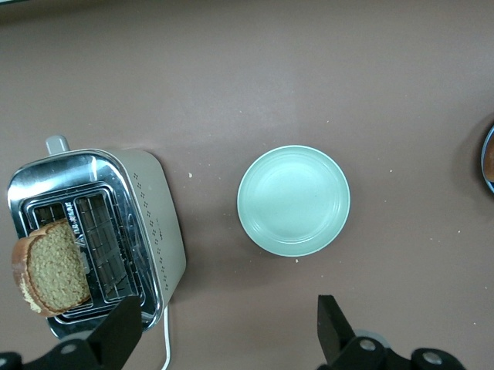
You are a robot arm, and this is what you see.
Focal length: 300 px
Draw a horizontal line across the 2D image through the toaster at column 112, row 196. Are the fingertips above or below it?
below
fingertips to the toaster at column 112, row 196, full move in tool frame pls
157 mm to the left, 35 mm up and 201 mm forward
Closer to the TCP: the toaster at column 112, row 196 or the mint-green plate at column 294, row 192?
the toaster
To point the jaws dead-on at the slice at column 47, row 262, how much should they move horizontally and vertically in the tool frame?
225 mm to the left and 40 mm down
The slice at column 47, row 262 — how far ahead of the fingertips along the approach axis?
approximately 177 mm
